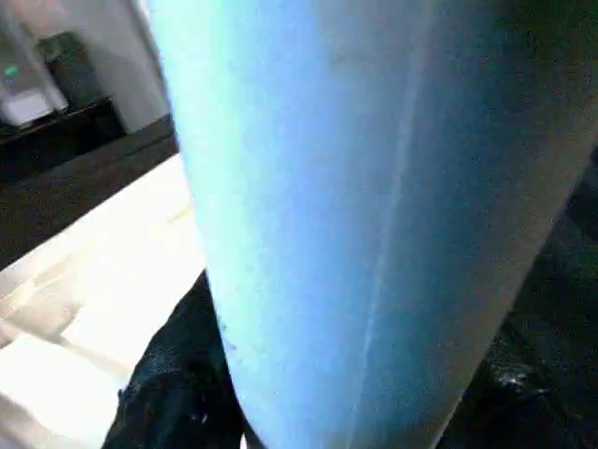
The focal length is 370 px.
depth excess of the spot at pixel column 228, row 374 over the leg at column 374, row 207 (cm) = 2.9
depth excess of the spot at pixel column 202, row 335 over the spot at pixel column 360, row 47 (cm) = 3.8
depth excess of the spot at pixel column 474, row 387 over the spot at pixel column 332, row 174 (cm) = 2.7
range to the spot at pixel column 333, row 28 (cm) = 3.3
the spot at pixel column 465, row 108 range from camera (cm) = 3.5
